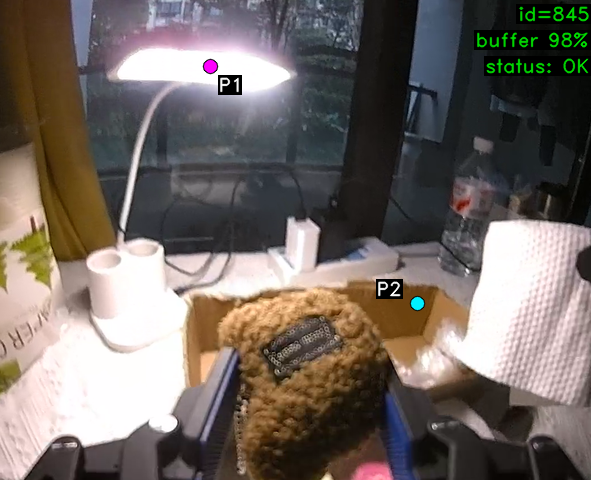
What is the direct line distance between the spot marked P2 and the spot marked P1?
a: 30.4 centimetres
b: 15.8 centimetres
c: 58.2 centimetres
a
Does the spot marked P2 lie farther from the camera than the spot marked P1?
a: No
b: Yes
b
